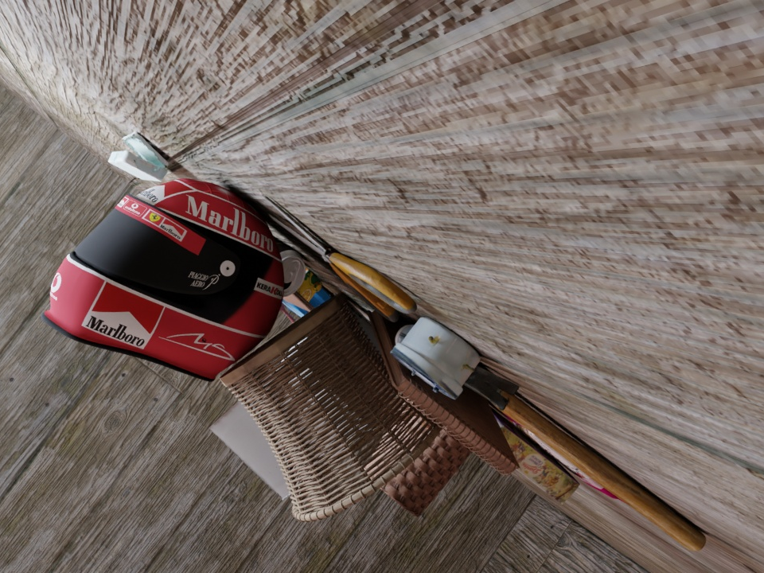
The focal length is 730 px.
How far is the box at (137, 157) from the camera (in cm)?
111.2
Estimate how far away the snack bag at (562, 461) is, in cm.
101.6
